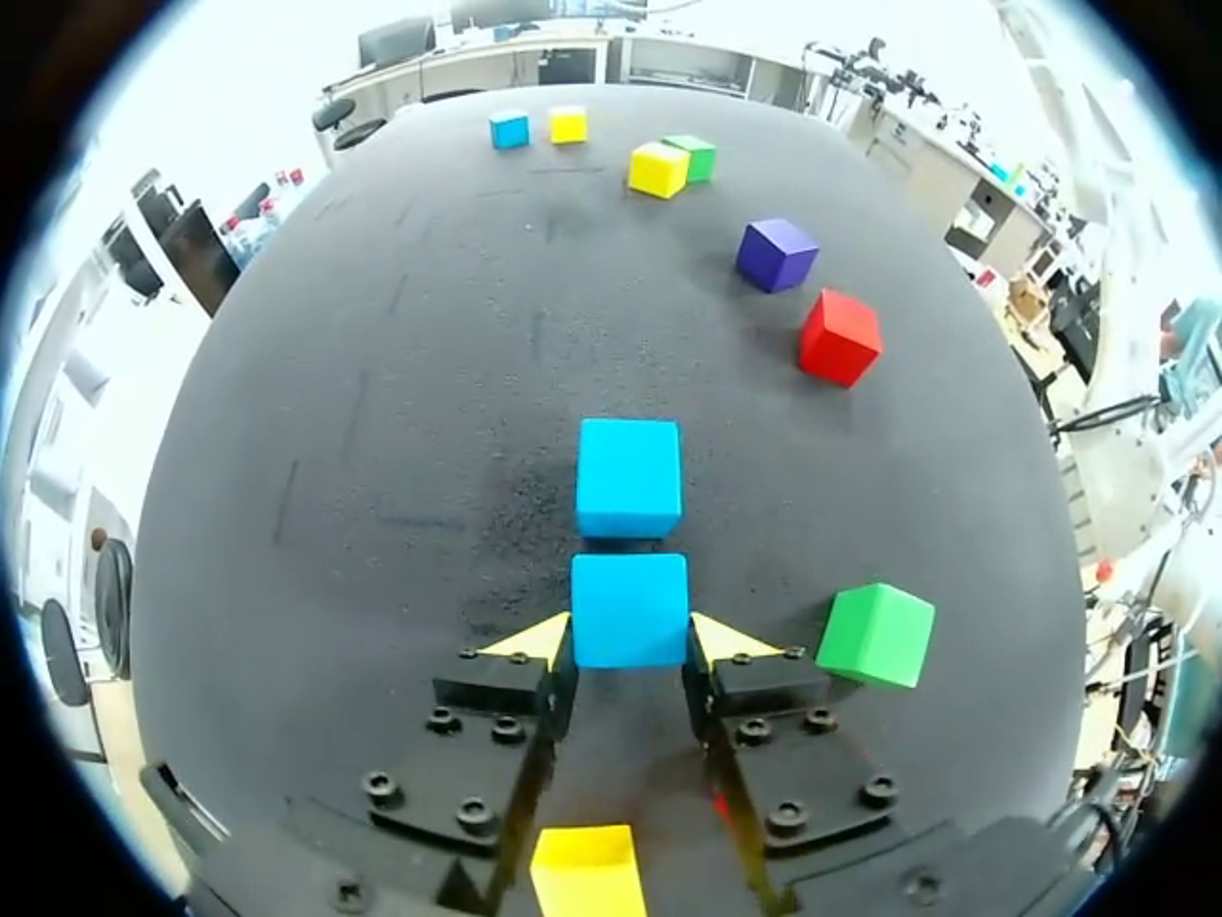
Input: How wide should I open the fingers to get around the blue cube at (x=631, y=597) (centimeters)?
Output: 3.0 centimeters wide.
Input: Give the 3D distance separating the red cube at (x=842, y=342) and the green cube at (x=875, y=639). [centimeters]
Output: approx 12.3 centimeters
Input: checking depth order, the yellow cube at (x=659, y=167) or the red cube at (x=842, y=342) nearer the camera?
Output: The red cube, I think.
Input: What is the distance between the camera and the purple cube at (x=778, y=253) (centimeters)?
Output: Maybe 17.6 centimeters.
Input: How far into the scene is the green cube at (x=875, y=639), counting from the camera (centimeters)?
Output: Depth: 10.2 centimeters.
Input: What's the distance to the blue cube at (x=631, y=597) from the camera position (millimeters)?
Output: Somewhere near 101 millimeters.
